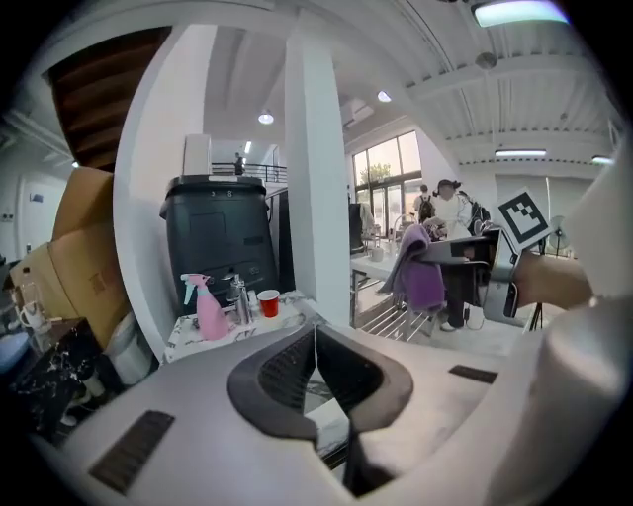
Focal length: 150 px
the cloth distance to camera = 18.2 cm.
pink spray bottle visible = True.
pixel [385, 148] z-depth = 443.5 cm.
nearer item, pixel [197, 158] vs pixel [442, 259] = Pixel [442, 259].
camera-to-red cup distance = 44.3 cm.
